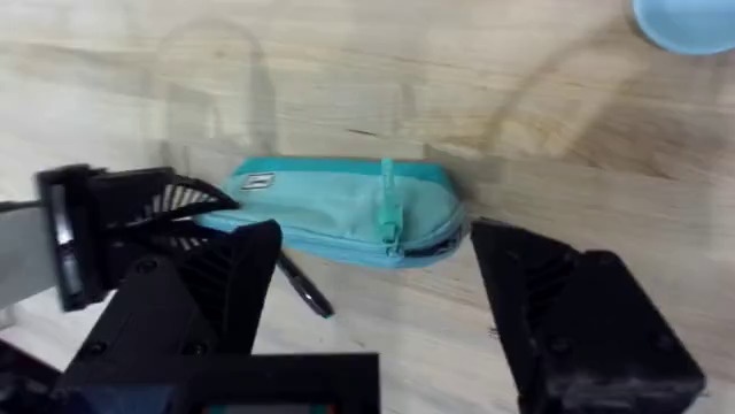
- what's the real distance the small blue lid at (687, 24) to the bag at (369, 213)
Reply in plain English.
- In the real scene, the small blue lid at (687, 24) and the bag at (369, 213) are separated by 23.4cm, point to point.
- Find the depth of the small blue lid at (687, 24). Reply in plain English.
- The distance from the camera to the small blue lid at (687, 24) is 25.9cm.
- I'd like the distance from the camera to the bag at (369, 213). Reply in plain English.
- Looking through the camera, the bag at (369, 213) is about 30.5cm away.
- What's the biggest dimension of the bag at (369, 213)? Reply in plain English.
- From one end to the other, the bag at (369, 213) is roughly 18.5cm.
